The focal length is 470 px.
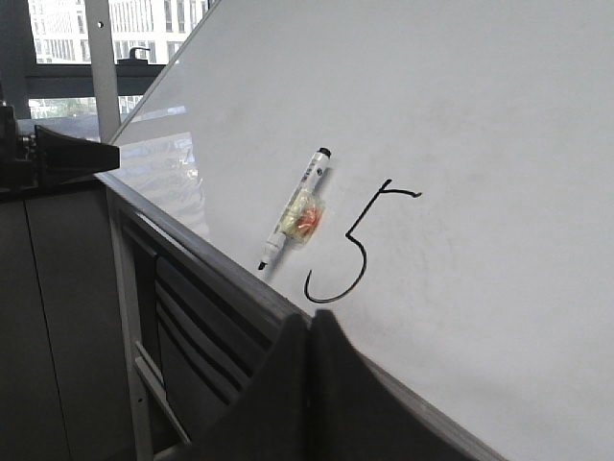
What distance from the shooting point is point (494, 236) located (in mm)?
327

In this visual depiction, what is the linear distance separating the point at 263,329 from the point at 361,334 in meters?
0.115

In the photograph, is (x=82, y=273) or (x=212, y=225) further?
(x=82, y=273)

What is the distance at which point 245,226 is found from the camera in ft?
1.642

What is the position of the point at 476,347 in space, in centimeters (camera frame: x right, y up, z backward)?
(10.4, -8.0, -29.7)

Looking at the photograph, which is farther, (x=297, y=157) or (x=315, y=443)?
(x=297, y=157)

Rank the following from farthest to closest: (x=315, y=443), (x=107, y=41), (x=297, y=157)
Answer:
(x=107, y=41) → (x=297, y=157) → (x=315, y=443)

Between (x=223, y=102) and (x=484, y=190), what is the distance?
43.9 cm

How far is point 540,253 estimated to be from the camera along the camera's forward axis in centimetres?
30.3

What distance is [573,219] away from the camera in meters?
0.301

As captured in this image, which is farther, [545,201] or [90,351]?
[90,351]

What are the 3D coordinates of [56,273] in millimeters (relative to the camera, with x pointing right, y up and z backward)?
(-512, -106, -952)

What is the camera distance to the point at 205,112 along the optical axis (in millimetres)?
692

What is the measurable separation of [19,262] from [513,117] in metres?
0.913

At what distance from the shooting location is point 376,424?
69 millimetres

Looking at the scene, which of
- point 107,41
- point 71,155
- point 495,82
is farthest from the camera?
point 107,41

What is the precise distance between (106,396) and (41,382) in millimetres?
144

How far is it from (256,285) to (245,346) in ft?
0.291

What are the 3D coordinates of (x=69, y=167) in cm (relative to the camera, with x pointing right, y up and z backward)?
(-21.5, 4.7, -42.2)

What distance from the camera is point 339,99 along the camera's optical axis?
20.20 inches

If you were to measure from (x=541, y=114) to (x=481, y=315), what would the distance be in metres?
0.161

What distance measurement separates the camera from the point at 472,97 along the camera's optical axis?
40.2 cm

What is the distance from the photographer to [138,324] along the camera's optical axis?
1.000 m
